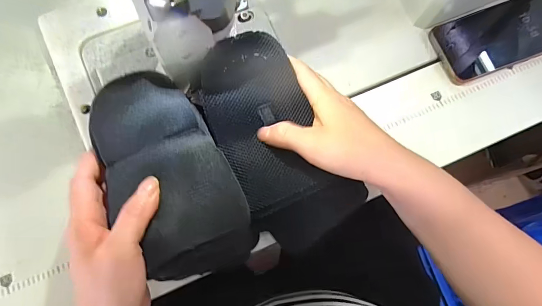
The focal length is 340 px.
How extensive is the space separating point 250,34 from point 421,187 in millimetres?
186

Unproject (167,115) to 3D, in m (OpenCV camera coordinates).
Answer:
(-0.084, -0.030, 0.276)

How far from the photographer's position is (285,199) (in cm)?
29.3

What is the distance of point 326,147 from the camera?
10.53 inches

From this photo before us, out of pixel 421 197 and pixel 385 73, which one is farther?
pixel 385 73

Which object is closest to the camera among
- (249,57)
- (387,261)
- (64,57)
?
(249,57)

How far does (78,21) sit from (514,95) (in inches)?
20.24

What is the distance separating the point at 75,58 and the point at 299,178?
0.289m

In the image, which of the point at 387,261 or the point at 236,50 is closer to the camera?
the point at 236,50

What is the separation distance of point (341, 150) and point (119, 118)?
0.178 metres

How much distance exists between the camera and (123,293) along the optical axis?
223 mm

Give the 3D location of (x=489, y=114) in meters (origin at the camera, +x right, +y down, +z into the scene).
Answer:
(0.253, -0.045, 0.393)

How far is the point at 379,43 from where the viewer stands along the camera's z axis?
0.404 m

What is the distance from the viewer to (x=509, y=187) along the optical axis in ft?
3.584

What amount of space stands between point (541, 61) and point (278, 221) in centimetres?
36.8

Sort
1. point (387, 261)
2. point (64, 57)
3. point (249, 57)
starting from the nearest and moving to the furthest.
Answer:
point (249, 57), point (64, 57), point (387, 261)

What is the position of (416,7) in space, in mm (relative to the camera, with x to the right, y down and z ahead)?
(167, -168, 392)

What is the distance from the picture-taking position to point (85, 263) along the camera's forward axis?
225 millimetres

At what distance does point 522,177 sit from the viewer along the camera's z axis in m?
1.166

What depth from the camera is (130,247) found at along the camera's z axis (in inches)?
9.14

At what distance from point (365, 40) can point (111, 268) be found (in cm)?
35.3

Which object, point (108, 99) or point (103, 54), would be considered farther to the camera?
point (103, 54)

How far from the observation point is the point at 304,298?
409mm
